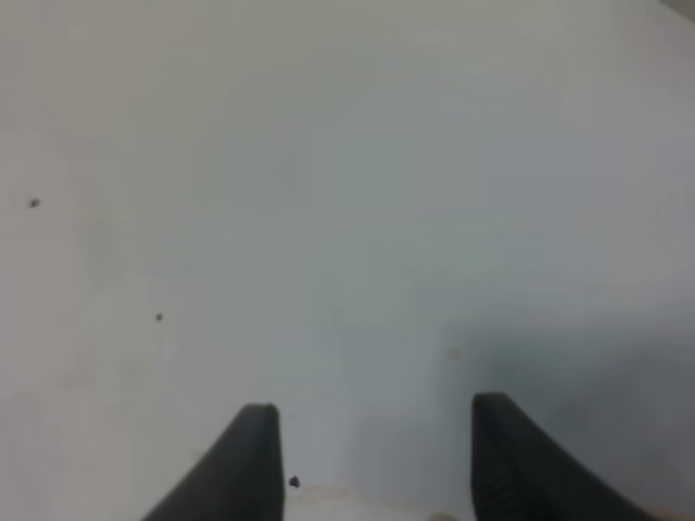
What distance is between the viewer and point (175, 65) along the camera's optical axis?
0.255 metres

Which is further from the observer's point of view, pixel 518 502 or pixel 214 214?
pixel 214 214

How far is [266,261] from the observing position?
0.228m

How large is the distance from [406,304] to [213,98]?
4.22 inches

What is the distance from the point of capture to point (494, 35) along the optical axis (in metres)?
0.245

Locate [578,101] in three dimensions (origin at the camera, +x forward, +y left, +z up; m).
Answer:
(0.234, -0.080, 0.056)

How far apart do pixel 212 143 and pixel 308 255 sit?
0.057 m

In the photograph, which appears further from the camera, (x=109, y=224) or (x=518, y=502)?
(x=109, y=224)

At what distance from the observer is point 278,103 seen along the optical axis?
0.246 metres

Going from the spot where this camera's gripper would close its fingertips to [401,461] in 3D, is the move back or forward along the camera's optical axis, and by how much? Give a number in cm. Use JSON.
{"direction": "forward", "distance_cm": 8.4}

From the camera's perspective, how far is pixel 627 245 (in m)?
0.215

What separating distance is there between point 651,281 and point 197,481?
0.168 metres

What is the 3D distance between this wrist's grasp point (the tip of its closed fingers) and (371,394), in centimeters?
9.2

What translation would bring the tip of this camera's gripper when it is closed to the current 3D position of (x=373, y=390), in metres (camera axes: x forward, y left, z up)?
(0.092, -0.005, -0.011)

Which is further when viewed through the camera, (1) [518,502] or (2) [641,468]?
(2) [641,468]

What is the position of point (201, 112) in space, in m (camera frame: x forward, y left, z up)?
(0.248, 0.055, 0.056)

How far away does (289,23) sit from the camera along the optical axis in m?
0.255

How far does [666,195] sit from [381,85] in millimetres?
105

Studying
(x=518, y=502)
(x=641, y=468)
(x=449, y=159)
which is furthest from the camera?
(x=449, y=159)

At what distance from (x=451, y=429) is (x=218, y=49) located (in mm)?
164

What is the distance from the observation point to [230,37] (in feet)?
0.841

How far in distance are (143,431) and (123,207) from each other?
0.261 ft

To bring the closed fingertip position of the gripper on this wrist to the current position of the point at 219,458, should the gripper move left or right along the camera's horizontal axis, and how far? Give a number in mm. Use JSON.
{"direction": "left", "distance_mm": 21}

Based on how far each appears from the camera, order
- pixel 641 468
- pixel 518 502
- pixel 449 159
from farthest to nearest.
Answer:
1. pixel 449 159
2. pixel 641 468
3. pixel 518 502

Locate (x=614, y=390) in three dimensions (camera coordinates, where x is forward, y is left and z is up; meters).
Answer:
(0.200, -0.079, -0.039)

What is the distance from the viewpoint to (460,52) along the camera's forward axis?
0.245 m

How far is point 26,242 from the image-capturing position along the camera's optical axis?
239 millimetres
